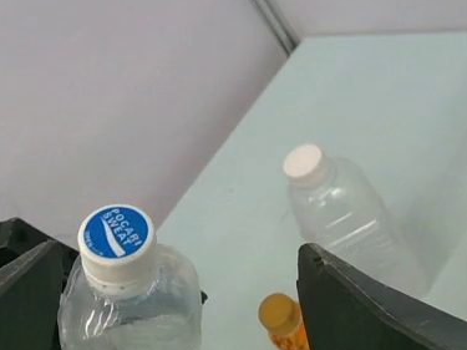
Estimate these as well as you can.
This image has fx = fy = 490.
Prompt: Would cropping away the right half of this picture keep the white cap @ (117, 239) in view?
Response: yes

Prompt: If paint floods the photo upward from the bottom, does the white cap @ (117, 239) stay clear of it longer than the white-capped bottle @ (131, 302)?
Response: yes

